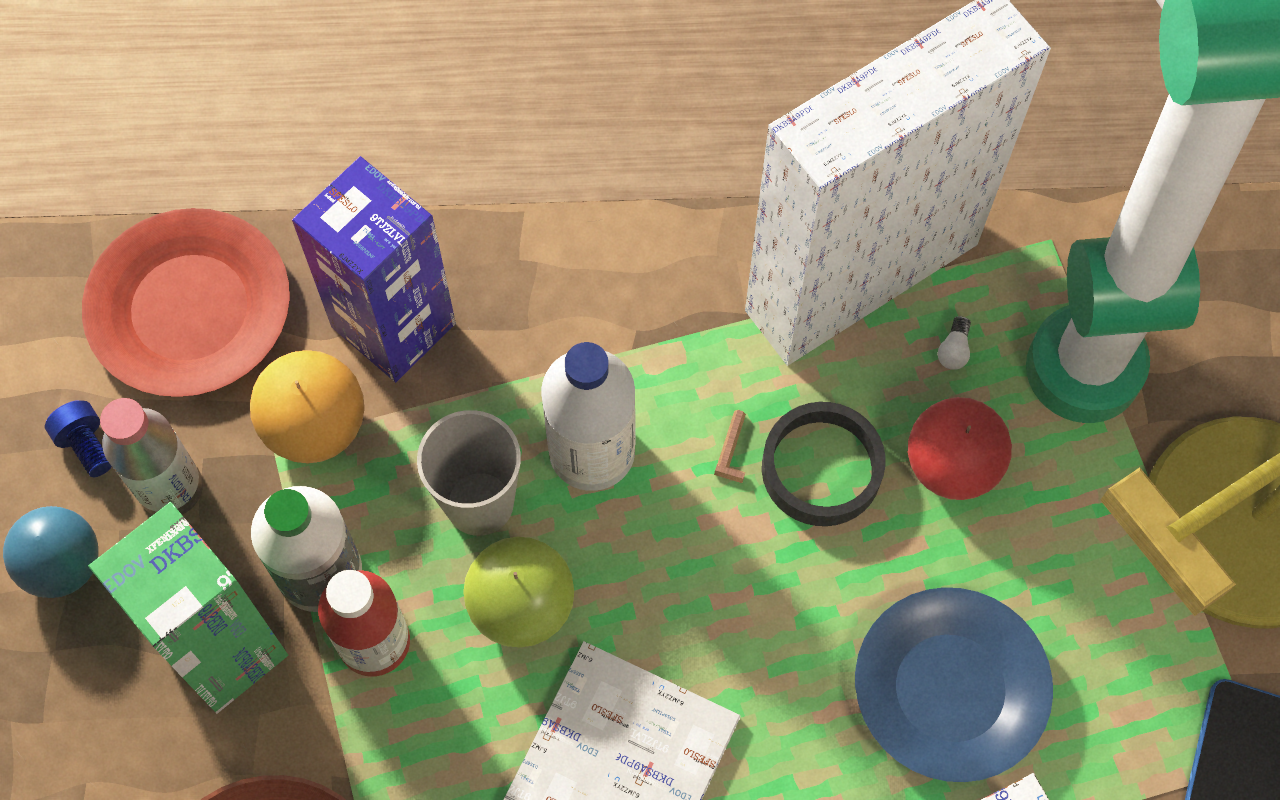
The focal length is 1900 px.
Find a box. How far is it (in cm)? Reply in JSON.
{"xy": [189, 607], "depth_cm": 120.4}
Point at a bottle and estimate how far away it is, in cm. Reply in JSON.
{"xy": [364, 622], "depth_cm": 128.9}
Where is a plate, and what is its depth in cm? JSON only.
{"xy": [954, 684], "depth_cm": 138.0}
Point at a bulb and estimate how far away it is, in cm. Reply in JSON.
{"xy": [956, 345], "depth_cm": 145.7}
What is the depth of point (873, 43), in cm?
234.0
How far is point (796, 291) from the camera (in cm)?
135.8
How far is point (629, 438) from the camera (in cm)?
138.2
